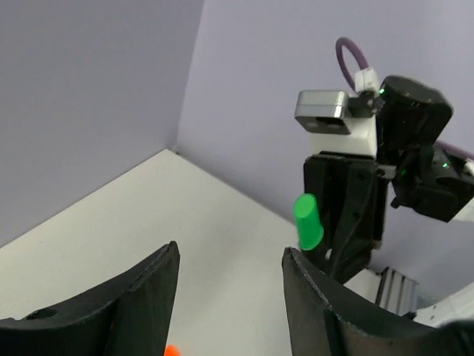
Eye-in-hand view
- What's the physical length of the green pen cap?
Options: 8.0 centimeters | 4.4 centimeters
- 4.4 centimeters
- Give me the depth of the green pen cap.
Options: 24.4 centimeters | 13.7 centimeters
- 24.4 centimeters
